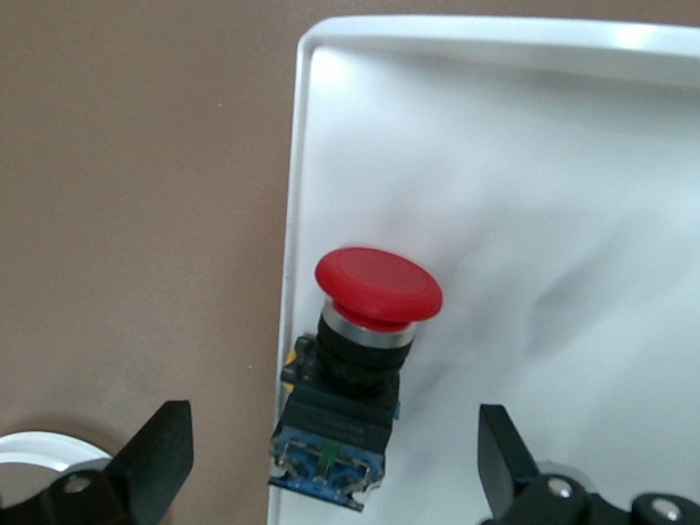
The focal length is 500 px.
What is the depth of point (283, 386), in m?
0.174
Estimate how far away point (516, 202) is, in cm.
15.3
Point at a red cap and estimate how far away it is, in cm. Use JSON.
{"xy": [378, 291], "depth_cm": 14.3}
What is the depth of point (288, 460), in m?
0.156
